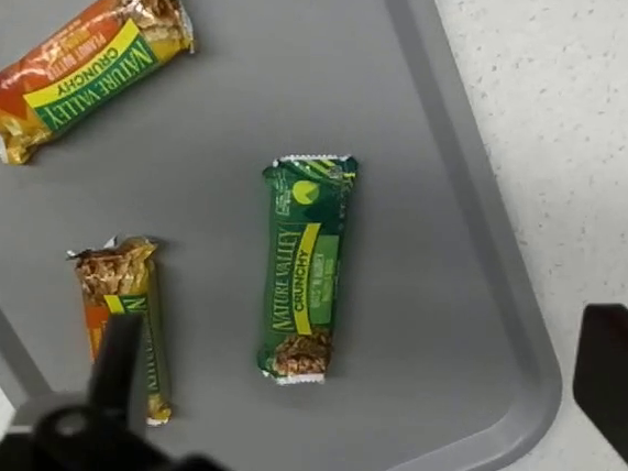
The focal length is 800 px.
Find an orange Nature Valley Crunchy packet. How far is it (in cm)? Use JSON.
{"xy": [129, 34], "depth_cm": 39.1}
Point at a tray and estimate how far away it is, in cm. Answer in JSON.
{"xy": [319, 73], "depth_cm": 42.7}
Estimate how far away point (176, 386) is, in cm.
49.4
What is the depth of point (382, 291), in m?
0.48
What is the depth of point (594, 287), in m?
0.48
